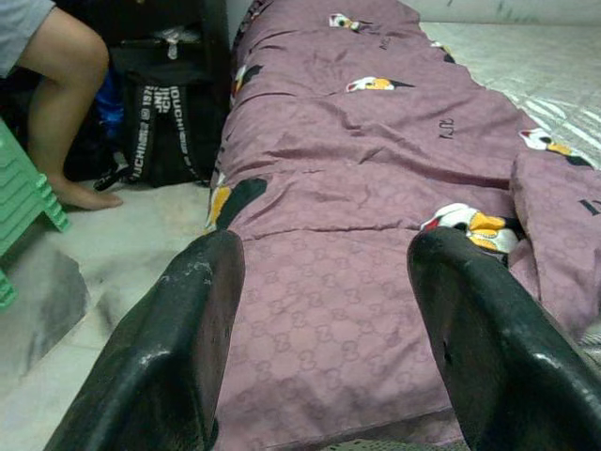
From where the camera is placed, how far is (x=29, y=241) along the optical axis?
101.9cm

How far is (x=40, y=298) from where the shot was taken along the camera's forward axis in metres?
0.890

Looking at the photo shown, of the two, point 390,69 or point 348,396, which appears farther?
point 390,69

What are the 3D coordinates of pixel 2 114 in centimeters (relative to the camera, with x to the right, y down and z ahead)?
(-73.4, -26.9, 92.8)

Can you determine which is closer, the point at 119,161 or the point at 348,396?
the point at 348,396

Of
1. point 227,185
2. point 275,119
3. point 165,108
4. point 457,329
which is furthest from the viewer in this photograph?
point 165,108

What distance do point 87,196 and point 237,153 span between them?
0.721 metres

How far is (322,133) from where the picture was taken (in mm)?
599

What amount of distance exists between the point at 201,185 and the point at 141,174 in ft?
0.613

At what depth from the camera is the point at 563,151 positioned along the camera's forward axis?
1.927ft

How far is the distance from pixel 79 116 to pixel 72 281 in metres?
0.406

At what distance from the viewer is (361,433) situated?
0.284 meters

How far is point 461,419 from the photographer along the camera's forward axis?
7.6 centimetres

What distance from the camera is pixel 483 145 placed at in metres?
0.585

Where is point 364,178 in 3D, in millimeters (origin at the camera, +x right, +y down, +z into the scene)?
(80, -59, 496)

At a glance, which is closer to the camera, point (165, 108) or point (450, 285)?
point (450, 285)

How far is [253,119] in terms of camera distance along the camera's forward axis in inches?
26.31

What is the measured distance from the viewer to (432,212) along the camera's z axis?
0.429 metres

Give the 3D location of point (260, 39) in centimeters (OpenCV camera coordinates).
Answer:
(-11.7, -50.3, 103.5)

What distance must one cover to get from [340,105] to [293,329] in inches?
18.72

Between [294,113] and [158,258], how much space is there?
554 millimetres

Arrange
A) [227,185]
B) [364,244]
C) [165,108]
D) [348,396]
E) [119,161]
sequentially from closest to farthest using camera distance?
[348,396] < [364,244] < [227,185] < [165,108] < [119,161]

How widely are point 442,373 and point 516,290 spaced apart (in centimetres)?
3.1
